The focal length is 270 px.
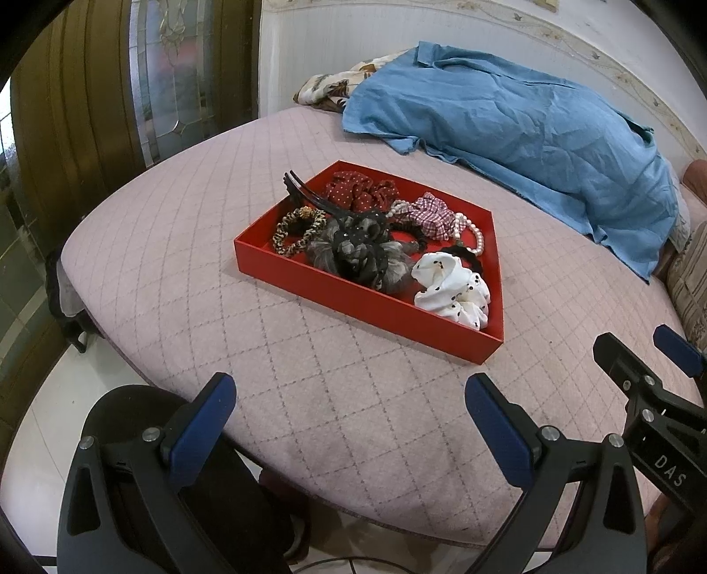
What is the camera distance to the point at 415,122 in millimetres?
543

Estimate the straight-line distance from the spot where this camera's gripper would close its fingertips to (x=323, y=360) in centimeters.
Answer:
7.0

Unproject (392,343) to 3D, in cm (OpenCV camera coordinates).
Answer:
(3.3, 3.8, 21.1)

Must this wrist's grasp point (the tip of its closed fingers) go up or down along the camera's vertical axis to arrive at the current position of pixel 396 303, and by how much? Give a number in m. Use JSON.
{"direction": "up", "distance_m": 0.029}

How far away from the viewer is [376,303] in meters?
0.202

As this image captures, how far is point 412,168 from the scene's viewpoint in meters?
0.478

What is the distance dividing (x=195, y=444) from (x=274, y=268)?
0.547 ft

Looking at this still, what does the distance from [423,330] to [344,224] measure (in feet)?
0.370

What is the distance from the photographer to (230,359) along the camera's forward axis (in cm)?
18.9

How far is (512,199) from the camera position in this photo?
0.474 metres

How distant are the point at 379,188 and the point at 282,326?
0.220 m

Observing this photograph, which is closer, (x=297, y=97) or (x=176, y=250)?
(x=176, y=250)

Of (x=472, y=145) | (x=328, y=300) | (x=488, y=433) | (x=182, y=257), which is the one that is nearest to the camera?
(x=488, y=433)

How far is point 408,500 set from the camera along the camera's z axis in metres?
0.141

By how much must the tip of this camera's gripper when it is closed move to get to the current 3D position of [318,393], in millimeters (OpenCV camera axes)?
(-22, 33, 51)

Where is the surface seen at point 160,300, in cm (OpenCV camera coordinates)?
(-18.2, 0.4, 21.4)

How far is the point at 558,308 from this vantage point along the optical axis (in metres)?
0.275

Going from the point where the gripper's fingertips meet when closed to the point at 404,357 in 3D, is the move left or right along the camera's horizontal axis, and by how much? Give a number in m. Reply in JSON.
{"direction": "right", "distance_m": 0.042}

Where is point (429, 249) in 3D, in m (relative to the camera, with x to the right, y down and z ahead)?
(0.090, -0.054, 0.300)

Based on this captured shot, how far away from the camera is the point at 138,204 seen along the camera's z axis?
1.068ft

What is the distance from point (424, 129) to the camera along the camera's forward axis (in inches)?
21.41

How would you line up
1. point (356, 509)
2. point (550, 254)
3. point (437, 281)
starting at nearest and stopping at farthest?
point (356, 509), point (437, 281), point (550, 254)

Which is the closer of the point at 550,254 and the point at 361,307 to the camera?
the point at 361,307

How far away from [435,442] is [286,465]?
10.4cm

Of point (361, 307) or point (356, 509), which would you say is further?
point (361, 307)

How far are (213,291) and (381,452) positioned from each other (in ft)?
0.633
